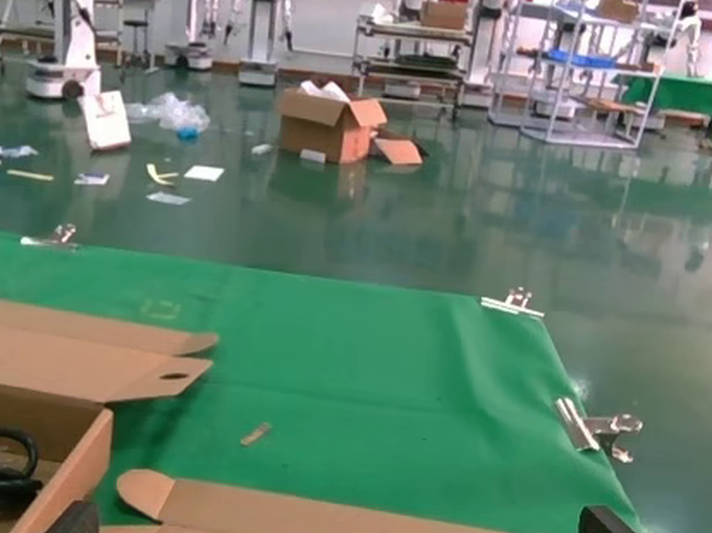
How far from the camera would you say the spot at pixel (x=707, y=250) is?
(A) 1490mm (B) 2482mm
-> B
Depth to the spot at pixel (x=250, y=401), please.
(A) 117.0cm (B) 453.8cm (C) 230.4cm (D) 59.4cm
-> D
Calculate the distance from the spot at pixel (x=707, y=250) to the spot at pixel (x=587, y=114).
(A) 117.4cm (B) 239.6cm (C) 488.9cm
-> B
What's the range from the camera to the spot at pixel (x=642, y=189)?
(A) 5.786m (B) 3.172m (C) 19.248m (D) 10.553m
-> B
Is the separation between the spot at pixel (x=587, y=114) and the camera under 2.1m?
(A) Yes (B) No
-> B
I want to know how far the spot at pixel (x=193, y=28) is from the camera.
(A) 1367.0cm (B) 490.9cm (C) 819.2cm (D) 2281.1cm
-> B
